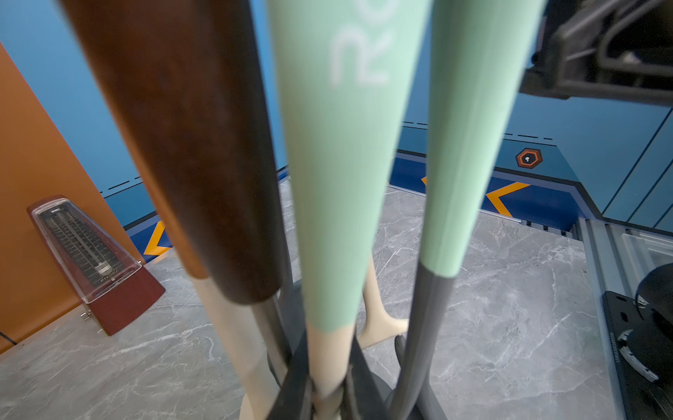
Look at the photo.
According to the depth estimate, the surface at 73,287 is 34.1cm from the camera.
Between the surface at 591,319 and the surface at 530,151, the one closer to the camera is the surface at 591,319.
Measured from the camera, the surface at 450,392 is 28.6cm away.
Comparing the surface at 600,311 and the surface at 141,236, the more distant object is the surface at 141,236.
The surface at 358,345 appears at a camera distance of 8.4cm.
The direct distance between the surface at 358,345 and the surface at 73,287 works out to 46.6cm.
